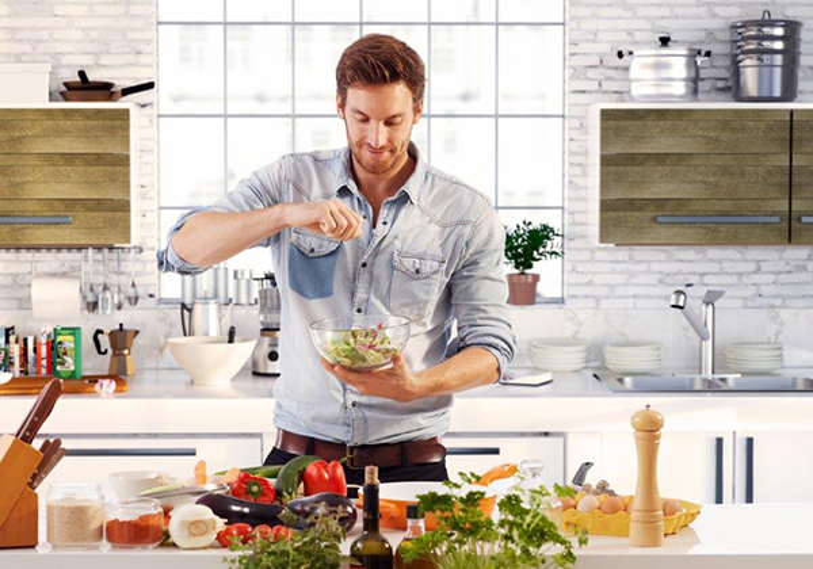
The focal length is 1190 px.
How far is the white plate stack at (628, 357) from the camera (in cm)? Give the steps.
Edges: (603, 357), (662, 357)
Physical size: about 28.4 cm
Size in pixels = 662 - 603 = 59 px
Distance from the camera = focal length * physical size / size in pixels = 1190 * 28.4 / 59 = 572.8 cm
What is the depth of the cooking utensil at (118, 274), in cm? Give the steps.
Edges: (116, 249), (119, 310)
Physical size: about 30.7 cm
Size in pixels = sqrt((119 - 116)^2 + (310 - 249)^2) = 61 px
Distance from the camera = focal length * physical size / size in pixels = 1190 * 30.7 / 61 = 598.9 cm
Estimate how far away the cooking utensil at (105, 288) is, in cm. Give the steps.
Edges: (106, 248), (106, 314)
Physical size: about 32.7 cm
Size in pixels = 314 - 248 = 66 px
Distance from the camera = focal length * physical size / size in pixels = 1190 * 32.7 / 66 = 589.6 cm
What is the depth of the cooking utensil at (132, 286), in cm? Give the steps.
Edges: (133, 248), (132, 307)
Physical size: about 29.2 cm
Size in pixels = sqrt((133 - 132)^2 + (307 - 248)^2) = 59 px
Distance from the camera = focal length * physical size / size in pixels = 1190 * 29.2 / 59 = 588.9 cm
